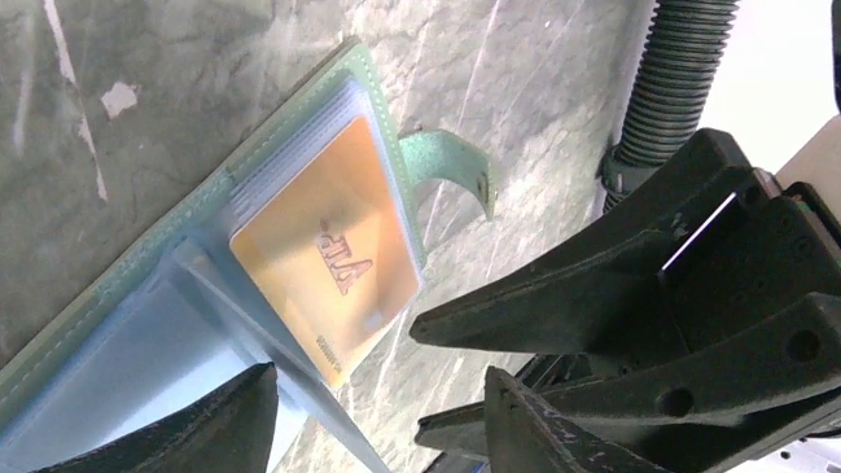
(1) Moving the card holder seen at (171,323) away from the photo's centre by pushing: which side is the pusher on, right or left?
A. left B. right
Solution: B.
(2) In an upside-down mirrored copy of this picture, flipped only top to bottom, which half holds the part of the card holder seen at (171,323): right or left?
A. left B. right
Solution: A.
